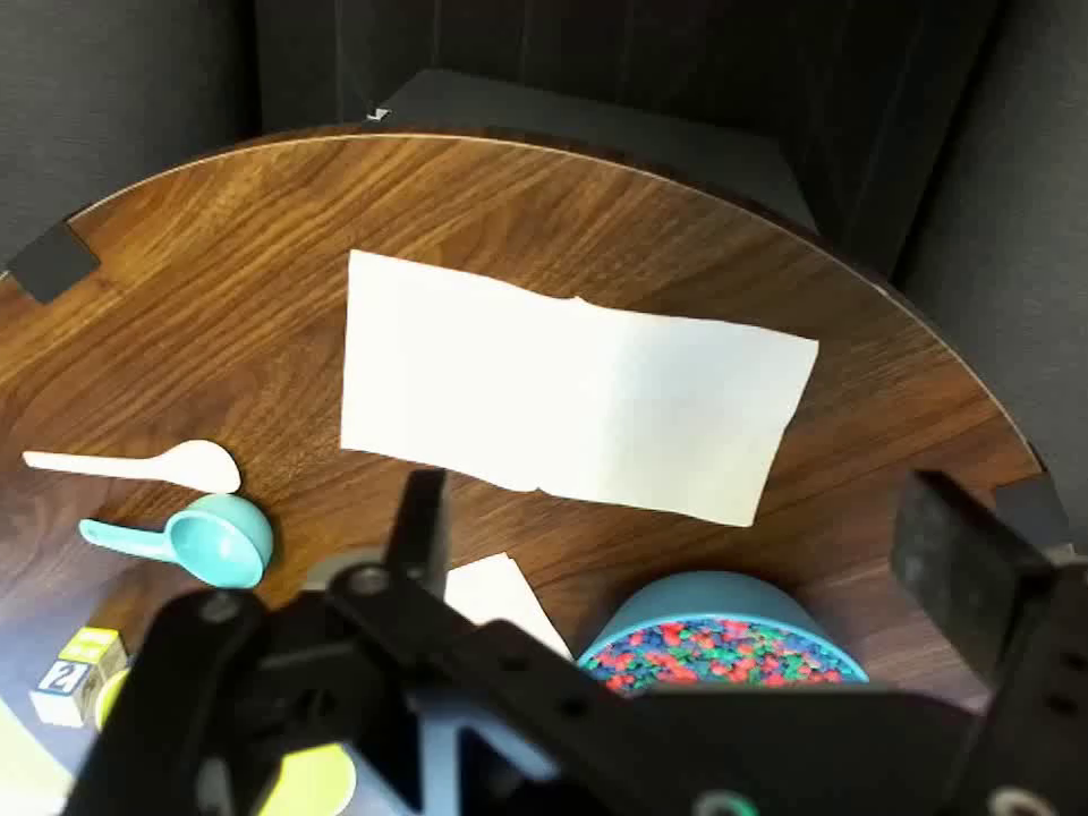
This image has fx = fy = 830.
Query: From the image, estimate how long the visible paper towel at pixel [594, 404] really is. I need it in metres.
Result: 0.231 m
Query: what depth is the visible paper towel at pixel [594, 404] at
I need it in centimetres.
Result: 43.4 cm
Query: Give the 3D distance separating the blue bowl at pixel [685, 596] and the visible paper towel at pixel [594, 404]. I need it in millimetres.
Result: 114 mm
